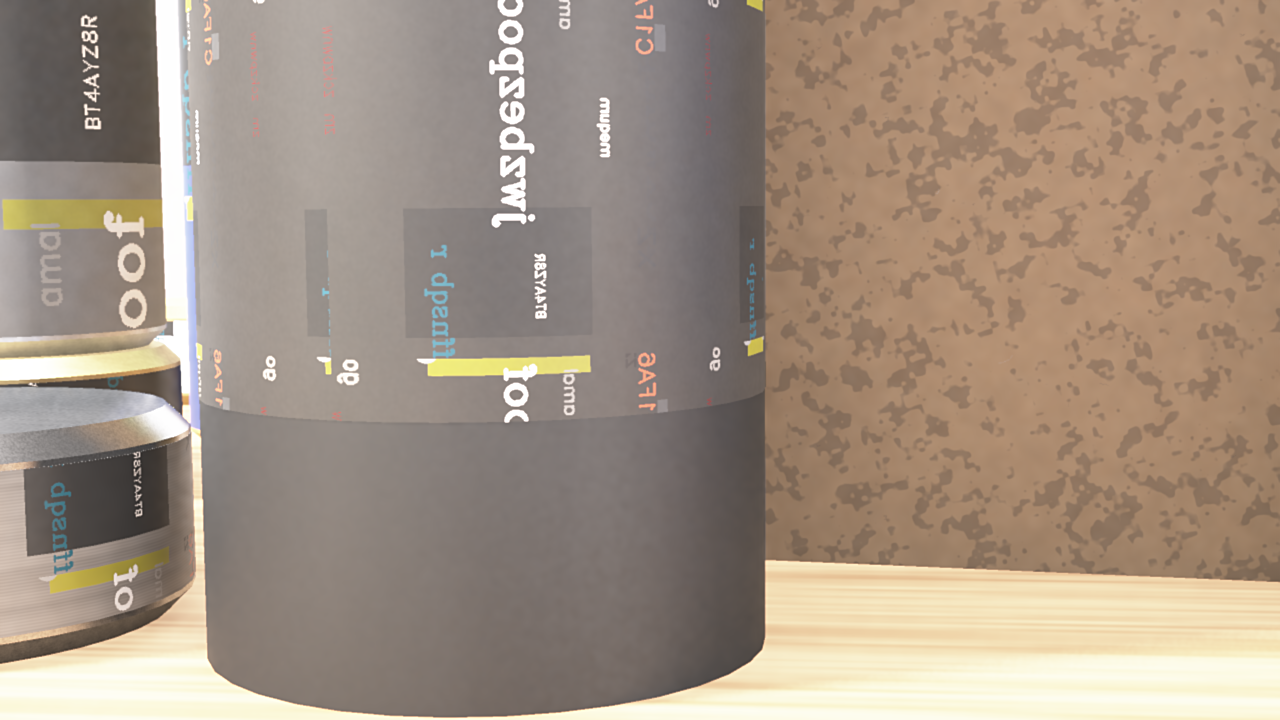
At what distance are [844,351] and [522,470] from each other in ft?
0.364

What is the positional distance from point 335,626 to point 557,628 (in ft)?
0.099

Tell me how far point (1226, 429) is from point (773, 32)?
0.362 feet

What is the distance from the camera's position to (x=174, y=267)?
10.860 ft

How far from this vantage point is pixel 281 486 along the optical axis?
23.4 cm

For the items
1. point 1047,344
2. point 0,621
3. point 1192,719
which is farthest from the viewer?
point 1047,344

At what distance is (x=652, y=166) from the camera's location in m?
0.230

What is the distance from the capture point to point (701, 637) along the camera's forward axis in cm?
24.2

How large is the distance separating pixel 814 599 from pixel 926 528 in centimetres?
3.6

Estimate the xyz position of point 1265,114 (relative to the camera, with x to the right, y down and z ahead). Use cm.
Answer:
(11.0, -4.3, 30.0)

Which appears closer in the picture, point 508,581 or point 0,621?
point 508,581

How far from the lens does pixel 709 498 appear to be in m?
0.242

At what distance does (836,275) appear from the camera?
321 mm

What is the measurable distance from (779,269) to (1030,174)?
5.0cm

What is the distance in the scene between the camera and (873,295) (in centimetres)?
31.9

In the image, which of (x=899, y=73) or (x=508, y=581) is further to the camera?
(x=899, y=73)

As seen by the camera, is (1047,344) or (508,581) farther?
(1047,344)

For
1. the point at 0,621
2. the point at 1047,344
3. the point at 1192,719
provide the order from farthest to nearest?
1. the point at 1047,344
2. the point at 0,621
3. the point at 1192,719

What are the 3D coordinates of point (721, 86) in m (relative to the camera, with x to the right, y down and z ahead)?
(0.011, -0.039, 0.240)

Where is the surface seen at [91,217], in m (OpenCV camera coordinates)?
(-0.127, -0.033, 0.393)

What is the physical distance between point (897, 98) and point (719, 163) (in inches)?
3.38

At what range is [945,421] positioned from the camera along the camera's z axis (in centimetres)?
31.8

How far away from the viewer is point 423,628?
0.747 ft
